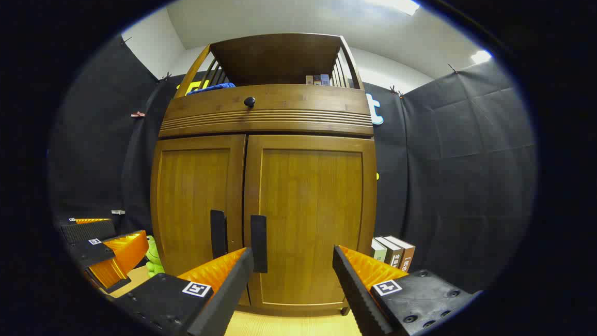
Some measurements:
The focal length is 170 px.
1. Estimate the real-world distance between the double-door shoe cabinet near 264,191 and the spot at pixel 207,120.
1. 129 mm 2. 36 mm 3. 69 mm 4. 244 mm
4
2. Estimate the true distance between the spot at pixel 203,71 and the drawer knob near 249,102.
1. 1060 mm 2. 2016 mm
1
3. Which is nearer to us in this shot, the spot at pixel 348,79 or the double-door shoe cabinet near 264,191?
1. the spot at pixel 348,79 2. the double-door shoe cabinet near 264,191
2
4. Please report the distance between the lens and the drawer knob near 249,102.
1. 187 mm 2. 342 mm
2
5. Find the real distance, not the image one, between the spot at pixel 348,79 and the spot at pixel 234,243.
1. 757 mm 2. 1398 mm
2
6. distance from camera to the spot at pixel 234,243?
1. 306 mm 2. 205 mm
1
